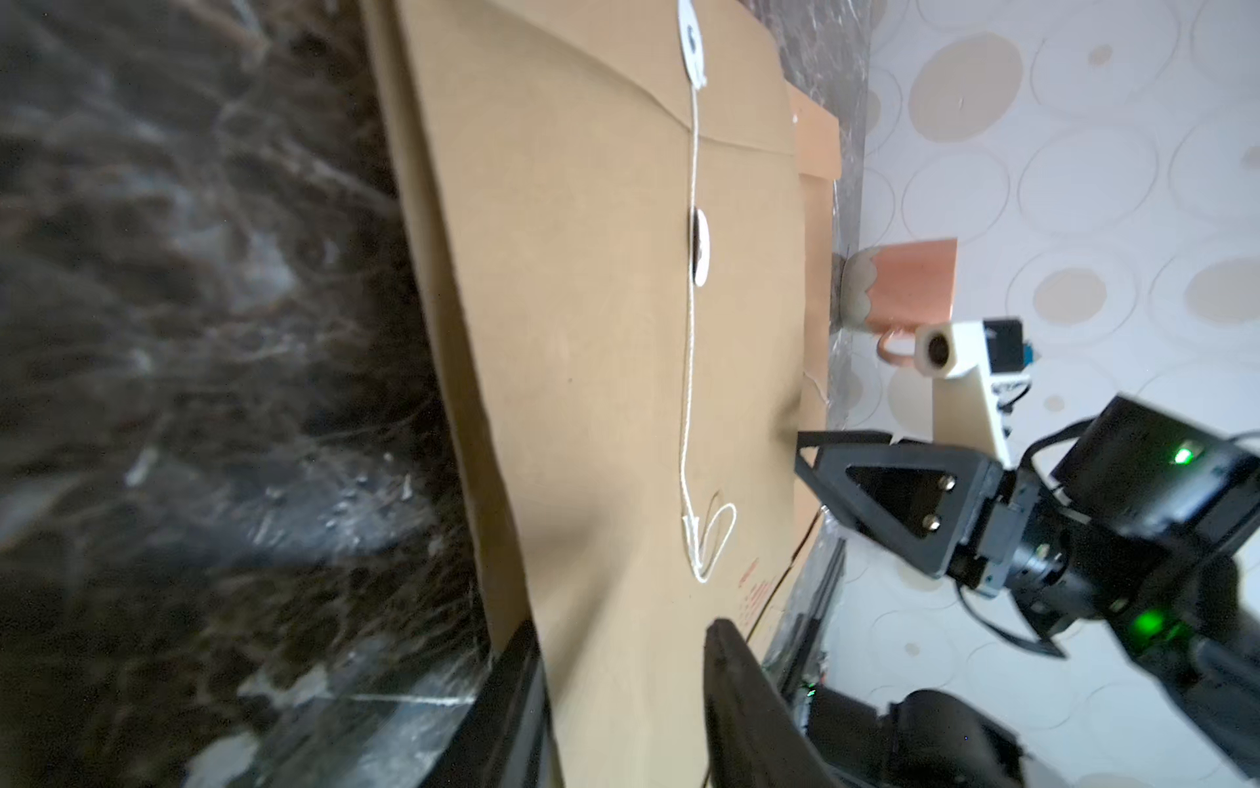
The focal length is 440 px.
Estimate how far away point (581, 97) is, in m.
0.091
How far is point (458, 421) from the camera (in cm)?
9.0
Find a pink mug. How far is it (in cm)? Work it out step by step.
Position in the image: (894, 280)
Edges: (898, 244), (898, 365)
Apparent span = 365 − 244 = 121 px
Real span ≈ 11.0 cm
Distance from the camera = focal length × real span ÷ apparent span = 440 × 11.0 ÷ 121 = 40.0 cm
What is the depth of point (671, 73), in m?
0.131
